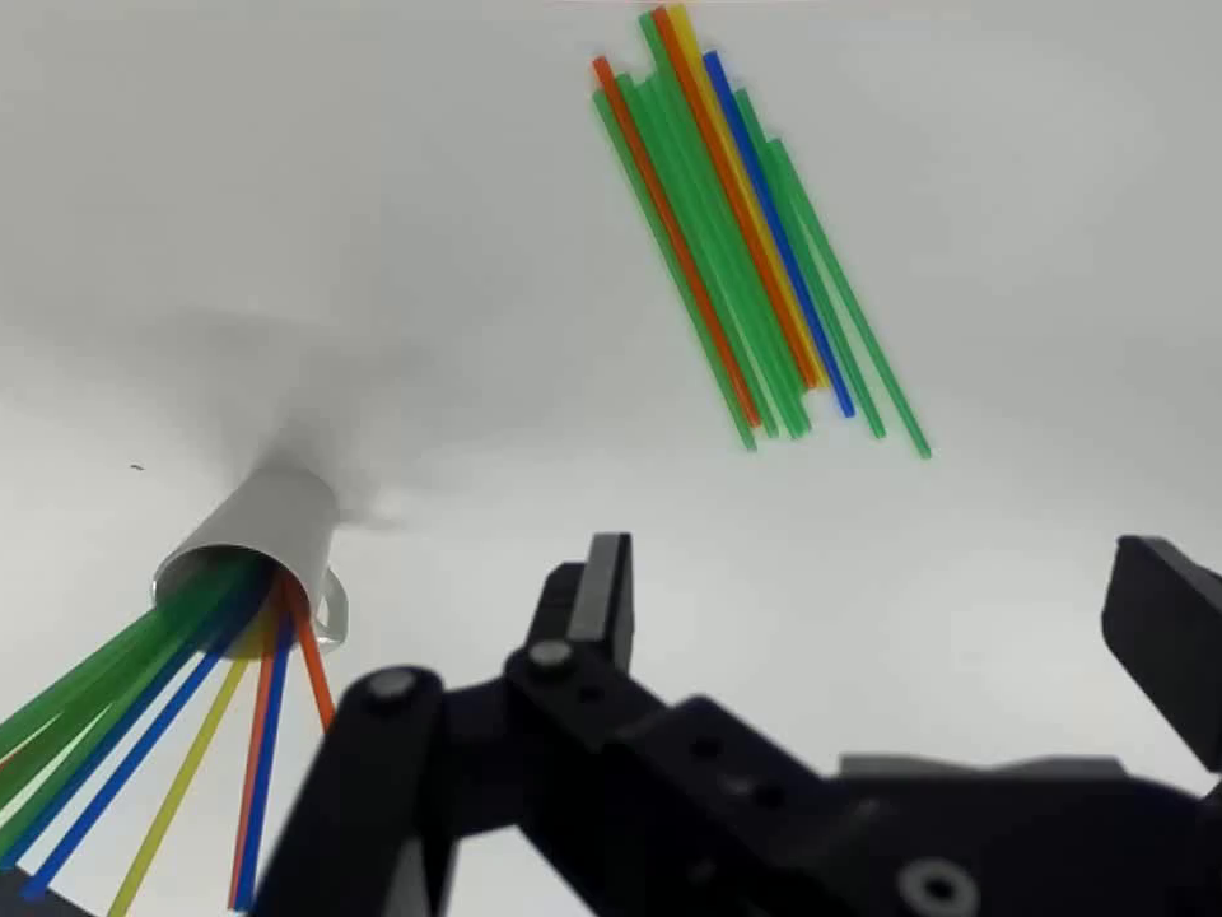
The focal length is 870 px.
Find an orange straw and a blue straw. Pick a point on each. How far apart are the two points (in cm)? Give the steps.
Orange straw: pixel (601, 65), depth ≈ 47.9 cm
Blue straw: pixel (709, 59), depth ≈ 48.3 cm
Offset in the image plane ≈ 6.0 cm
Depth offset = 48.3 − 47.9 = 0.4 cm
Total distance = √(offset in the image plane² + depth offset²) = √(6.0² + 0.4²) = 6.0 cm
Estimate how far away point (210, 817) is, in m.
0.722
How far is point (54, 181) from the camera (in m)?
0.479
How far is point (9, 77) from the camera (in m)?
0.453
